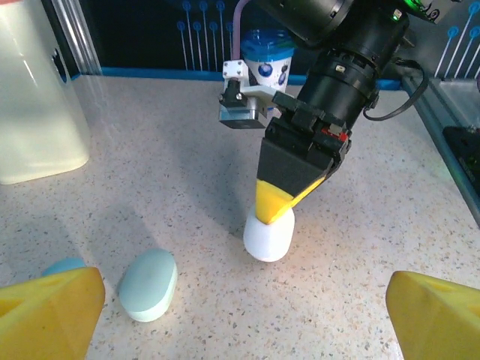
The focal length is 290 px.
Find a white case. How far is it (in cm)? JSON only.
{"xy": [268, 236], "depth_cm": 25.8}
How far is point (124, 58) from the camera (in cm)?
70.8
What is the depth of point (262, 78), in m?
0.460
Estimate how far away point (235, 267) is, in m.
0.275
